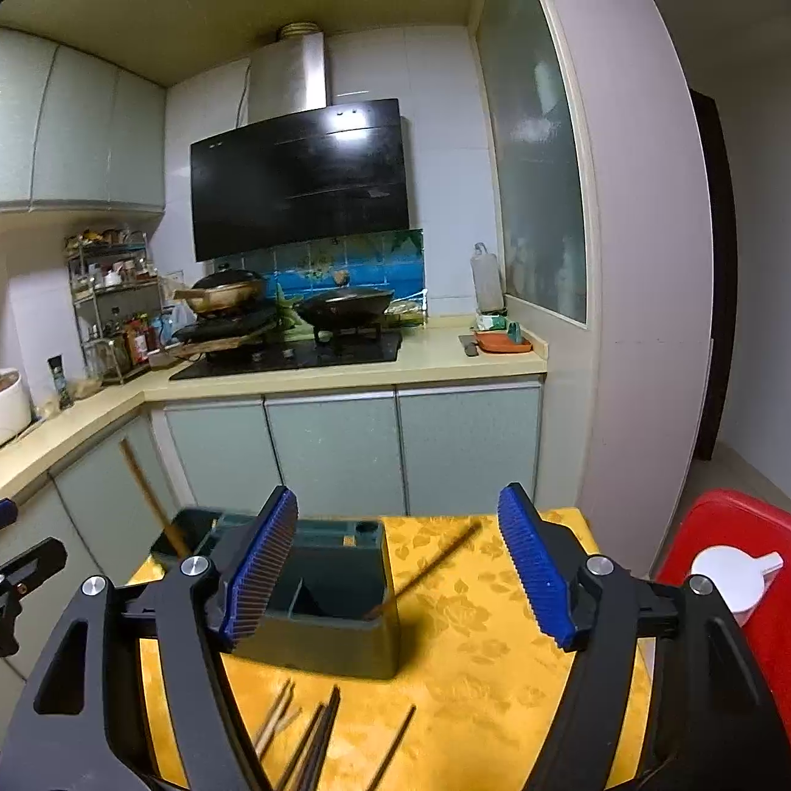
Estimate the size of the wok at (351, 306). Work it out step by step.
Actual span: about 27.3 cm
Edges: (299, 314), (389, 302)
Apparent span = sqrt((389 - 299)^2 + (314 - 302)^2) = 91 px
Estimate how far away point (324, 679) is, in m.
0.293
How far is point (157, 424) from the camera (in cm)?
102.3
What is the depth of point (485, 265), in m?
1.238
